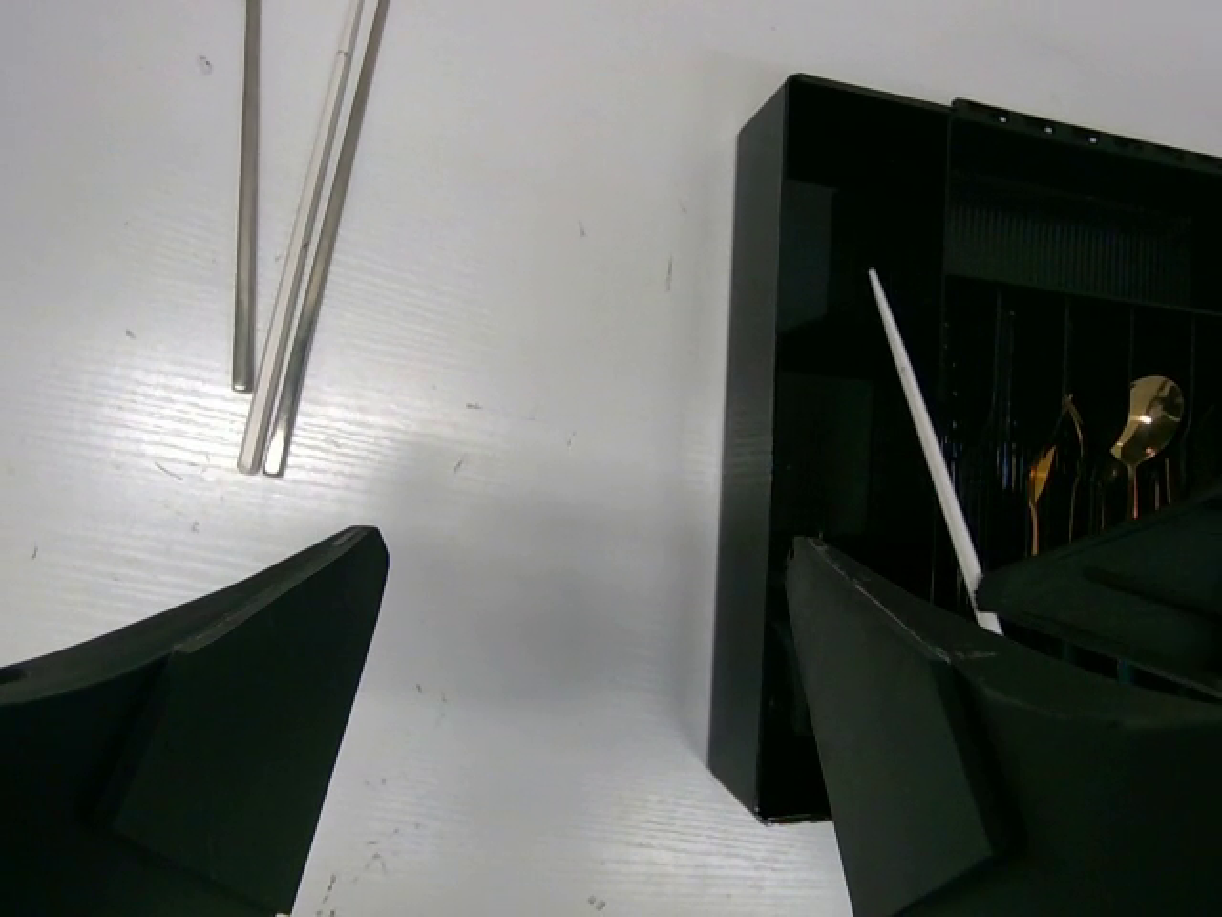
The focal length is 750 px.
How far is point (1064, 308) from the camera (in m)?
0.376
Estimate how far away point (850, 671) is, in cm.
11.1
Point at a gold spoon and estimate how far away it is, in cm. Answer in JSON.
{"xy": [1156, 400], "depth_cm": 38.3}
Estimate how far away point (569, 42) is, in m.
0.348
